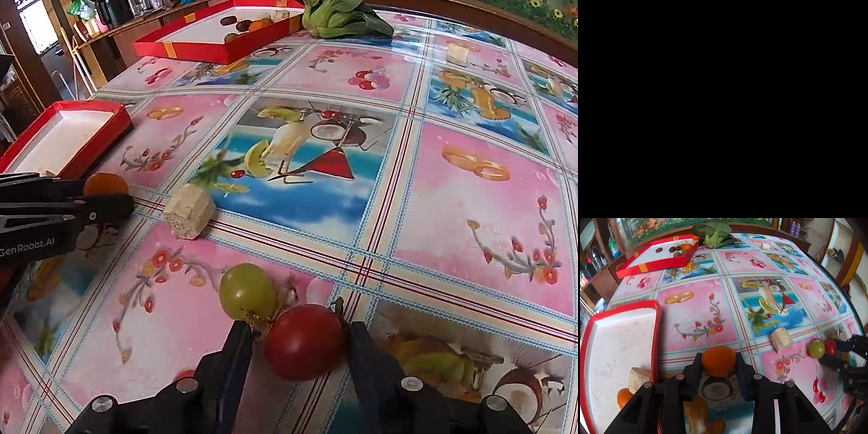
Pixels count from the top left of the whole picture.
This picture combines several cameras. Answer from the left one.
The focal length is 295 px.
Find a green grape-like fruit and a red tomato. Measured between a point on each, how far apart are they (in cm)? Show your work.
Green grape-like fruit: pixel (247, 291), depth: about 12.1 cm
Red tomato: pixel (305, 348), depth: about 10.3 cm
Difference across the image: about 3.0 cm
Depth difference = 12.1 - 10.3 = 1.8 cm
Distance = sqrt(difference across the image^2 + depth difference^2) = sqrt(3.0^2 + 1.8^2) = 3.5 cm
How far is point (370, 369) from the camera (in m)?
0.084
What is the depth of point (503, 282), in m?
0.130
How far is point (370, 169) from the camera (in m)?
0.179
